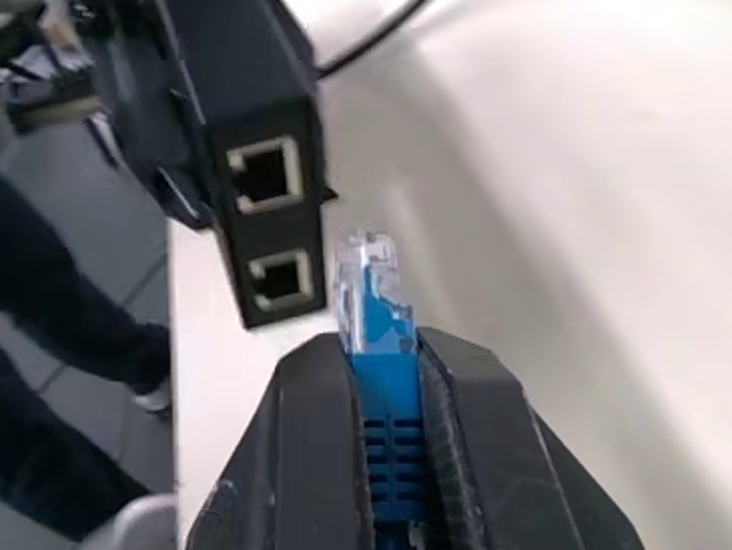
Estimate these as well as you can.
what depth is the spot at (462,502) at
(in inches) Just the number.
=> 2.6
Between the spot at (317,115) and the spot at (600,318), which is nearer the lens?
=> spot at (317,115)
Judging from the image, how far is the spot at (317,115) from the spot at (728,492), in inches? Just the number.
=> 5.2
